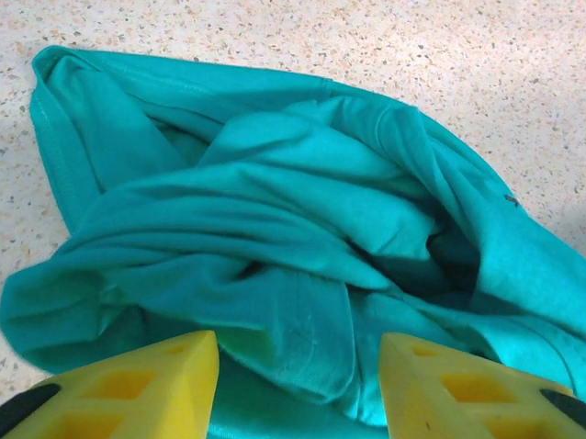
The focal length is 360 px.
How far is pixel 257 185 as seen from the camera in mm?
130

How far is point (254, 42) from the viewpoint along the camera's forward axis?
23.5 centimetres

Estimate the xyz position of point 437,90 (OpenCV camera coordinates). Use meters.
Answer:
(0.108, -0.096, 0.265)

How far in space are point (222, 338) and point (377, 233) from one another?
68 millimetres

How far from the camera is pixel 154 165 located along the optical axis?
0.581 ft

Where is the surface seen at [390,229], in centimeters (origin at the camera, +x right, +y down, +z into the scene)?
(3.7, 0.4, 13.6)

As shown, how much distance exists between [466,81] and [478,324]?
0.751ft

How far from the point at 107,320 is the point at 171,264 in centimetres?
2.5

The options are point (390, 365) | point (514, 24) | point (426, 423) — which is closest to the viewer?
point (426, 423)

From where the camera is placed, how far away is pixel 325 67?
0.244m

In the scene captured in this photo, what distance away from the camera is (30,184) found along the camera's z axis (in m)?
0.181

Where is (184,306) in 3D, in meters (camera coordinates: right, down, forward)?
(-0.030, 0.024, 0.099)

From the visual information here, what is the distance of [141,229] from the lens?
0.113 metres

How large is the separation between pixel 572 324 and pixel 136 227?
0.140m

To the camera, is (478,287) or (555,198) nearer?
(478,287)

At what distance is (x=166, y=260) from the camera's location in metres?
0.108

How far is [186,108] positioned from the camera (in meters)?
0.201

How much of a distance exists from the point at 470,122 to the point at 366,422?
0.234m

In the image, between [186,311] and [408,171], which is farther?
[408,171]

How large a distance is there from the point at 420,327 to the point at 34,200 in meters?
0.190

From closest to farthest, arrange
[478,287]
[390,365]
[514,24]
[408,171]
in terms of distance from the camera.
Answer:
[390,365] < [478,287] < [408,171] < [514,24]

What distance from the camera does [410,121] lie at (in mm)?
149

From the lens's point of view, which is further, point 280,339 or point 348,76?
point 348,76
